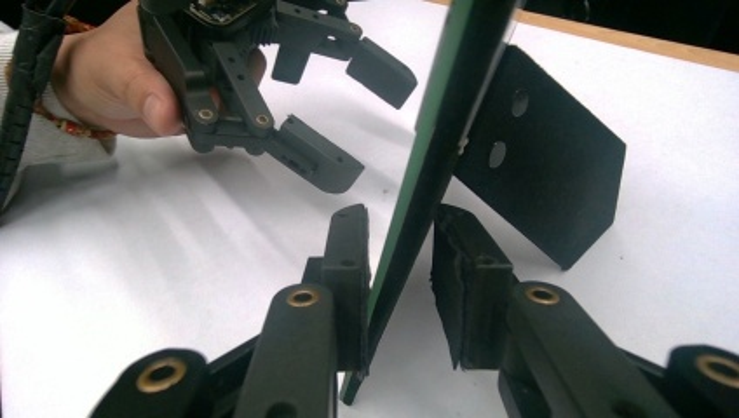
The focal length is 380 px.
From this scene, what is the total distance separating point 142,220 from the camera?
0.232m

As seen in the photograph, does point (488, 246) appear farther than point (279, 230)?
No

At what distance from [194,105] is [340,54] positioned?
9.4 centimetres

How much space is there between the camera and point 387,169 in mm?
249

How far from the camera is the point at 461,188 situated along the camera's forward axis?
227mm

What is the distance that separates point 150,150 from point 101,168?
3.5 cm

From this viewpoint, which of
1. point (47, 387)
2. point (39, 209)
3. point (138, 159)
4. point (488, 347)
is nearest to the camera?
point (488, 347)

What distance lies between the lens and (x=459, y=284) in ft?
0.252

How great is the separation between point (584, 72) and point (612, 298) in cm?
23.7

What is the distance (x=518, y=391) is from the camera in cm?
6.7

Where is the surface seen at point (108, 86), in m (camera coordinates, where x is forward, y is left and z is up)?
(0.193, 0.134, 0.063)

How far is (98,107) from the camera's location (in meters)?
0.213

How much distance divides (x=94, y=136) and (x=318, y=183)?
0.164m

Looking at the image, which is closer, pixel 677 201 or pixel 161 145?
pixel 677 201

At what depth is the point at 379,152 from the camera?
0.866 ft

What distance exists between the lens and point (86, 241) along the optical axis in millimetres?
222

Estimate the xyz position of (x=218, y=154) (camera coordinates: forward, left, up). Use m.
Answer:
(0.277, 0.110, 0.040)
